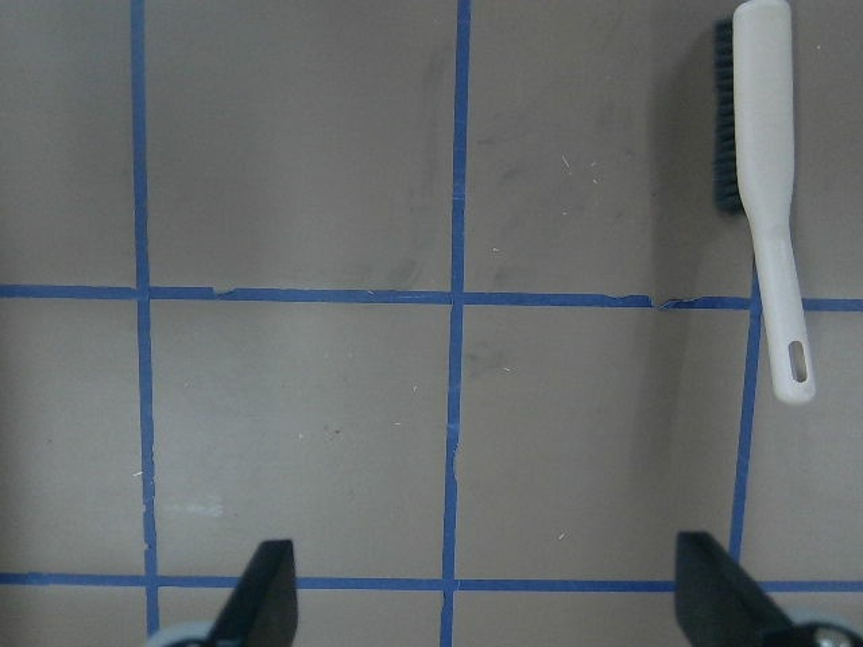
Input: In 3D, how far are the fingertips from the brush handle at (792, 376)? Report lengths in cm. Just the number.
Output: 33.5
